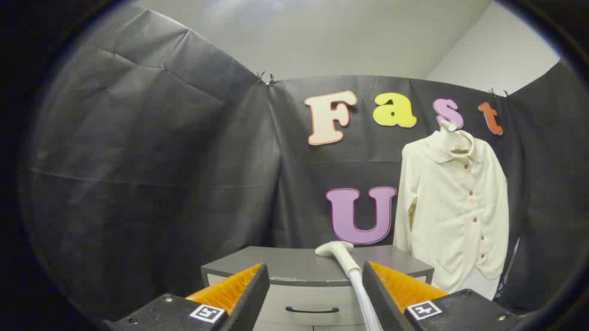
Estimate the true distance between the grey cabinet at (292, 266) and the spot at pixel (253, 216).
~32.6 centimetres
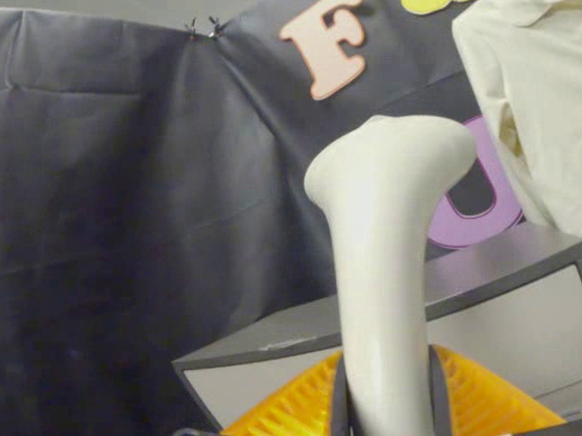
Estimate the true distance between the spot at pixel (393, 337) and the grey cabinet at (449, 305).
~18.9 centimetres
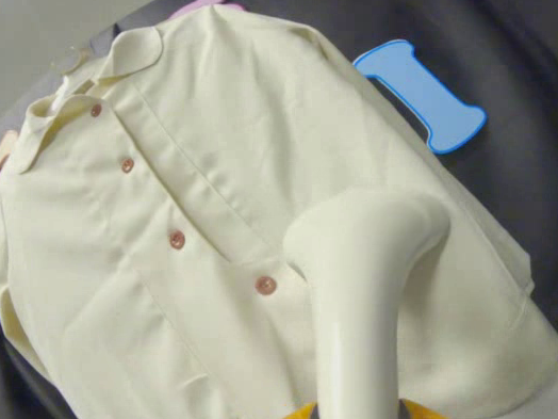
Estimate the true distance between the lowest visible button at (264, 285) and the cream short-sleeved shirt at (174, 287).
~6.9 centimetres
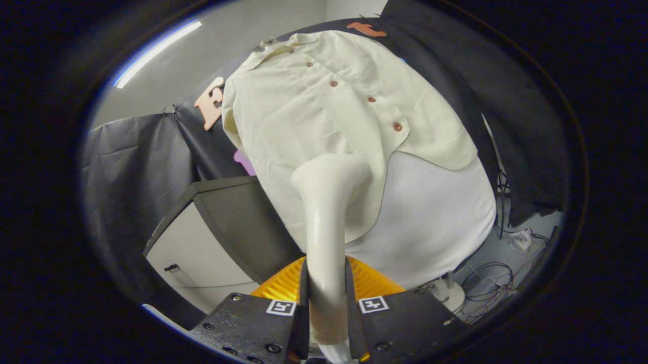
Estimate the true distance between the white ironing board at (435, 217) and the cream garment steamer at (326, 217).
~20.0 centimetres
